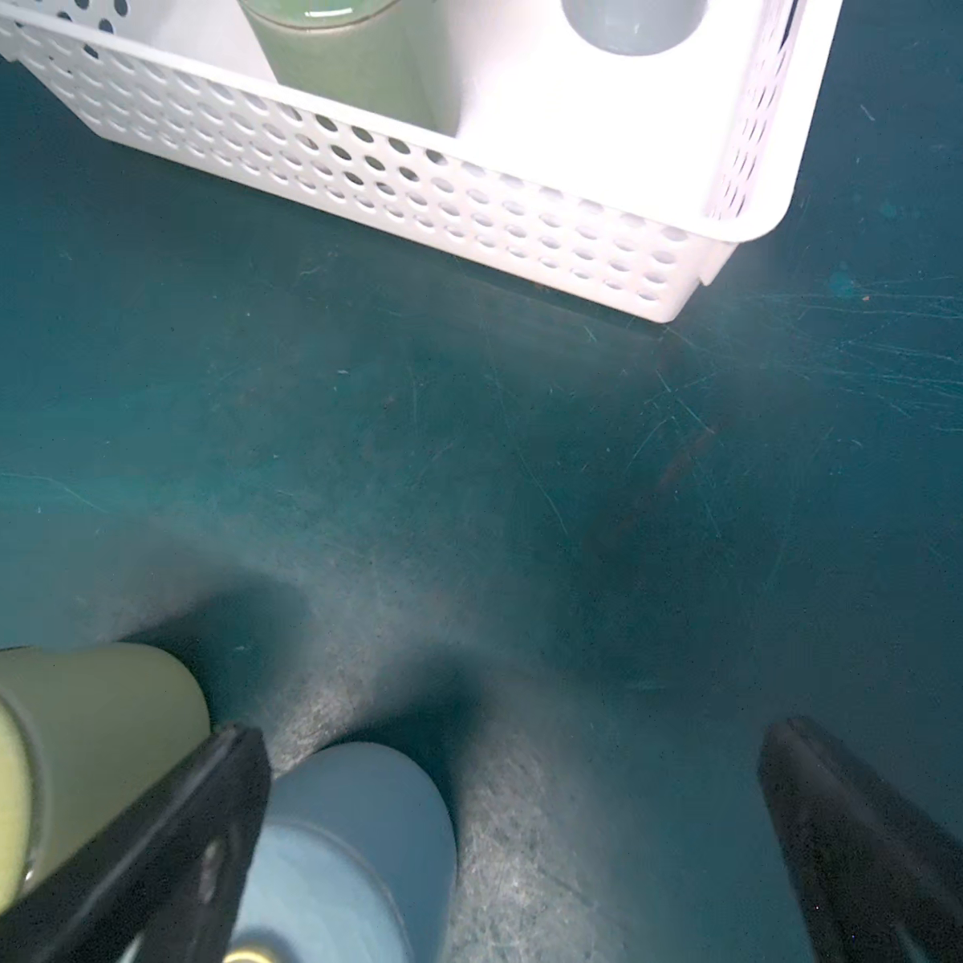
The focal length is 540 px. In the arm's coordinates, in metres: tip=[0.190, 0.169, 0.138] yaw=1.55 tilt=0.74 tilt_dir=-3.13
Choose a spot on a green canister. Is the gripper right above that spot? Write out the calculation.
Green canister: at (357, 51)
Spot straight below the gripper: (516, 688)
Offset right in the image ~ -0.060 m
Offset up in the image ~ 0.218 m
Image right, in the arm's axes = (cos(yaw), sin(yaw)) = (cos(1.55), sin(1.55)) = (0.021, 1.000)
Image up, in the arm's axes = (-sin(yaw), cos(yaw)) = (-1.000, 0.021)
Move = offset right * image right + offset up * image up = -0.060 * (0.021, 1.000) + 0.218 * (-1.000, 0.021) = (-0.219, -0.055) m
Goal = tip + move = (0.190, 0.169) + (-0.219, -0.055) = (-0.029, 0.114) m
Length of the move = sqrt((-0.219)**2 + (-0.055)**2) = 0.226 m
Lined up (within 0.02 m)? 0.226 >= 0.02, so no
